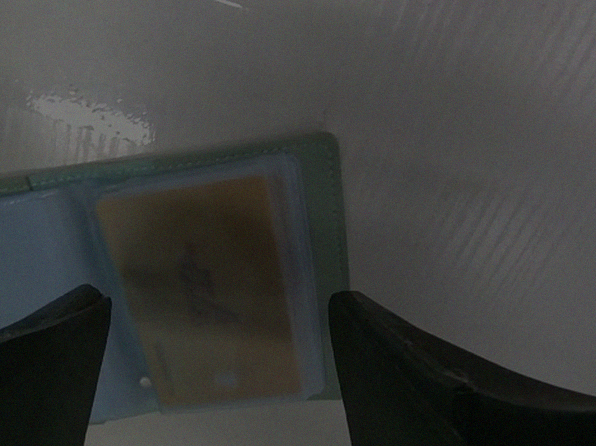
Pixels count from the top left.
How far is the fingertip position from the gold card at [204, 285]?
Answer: 2.5 centimetres.
